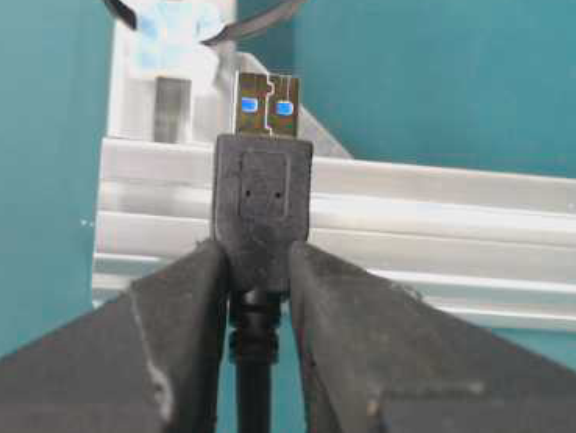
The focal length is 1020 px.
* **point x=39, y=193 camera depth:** 10.1 in.
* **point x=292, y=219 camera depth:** 6.3 in.
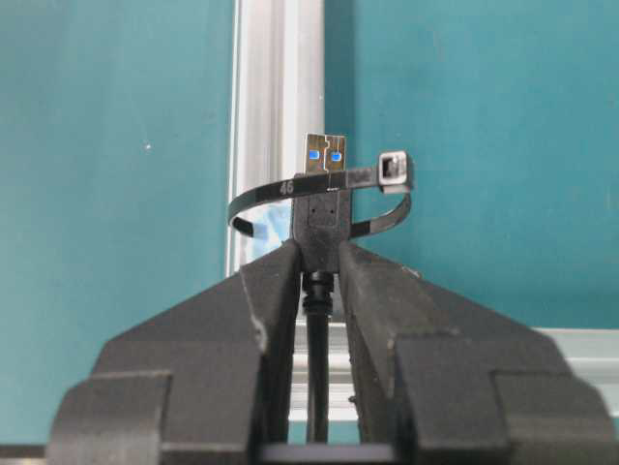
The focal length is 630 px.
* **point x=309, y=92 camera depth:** 8.8 in.
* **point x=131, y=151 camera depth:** 9.1 in.
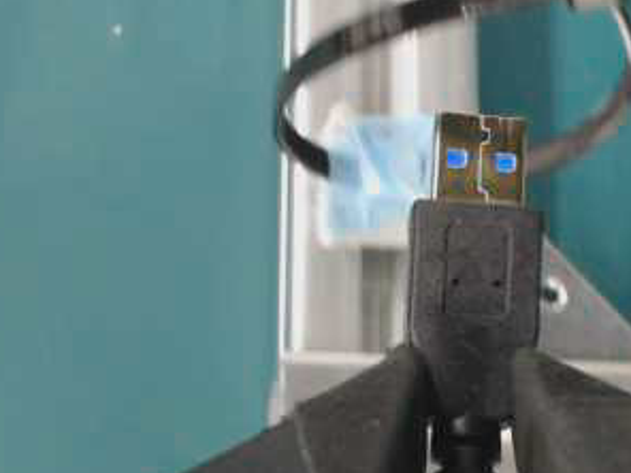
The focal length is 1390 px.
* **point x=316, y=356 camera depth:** 8.2 in.
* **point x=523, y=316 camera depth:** 6.3 in.
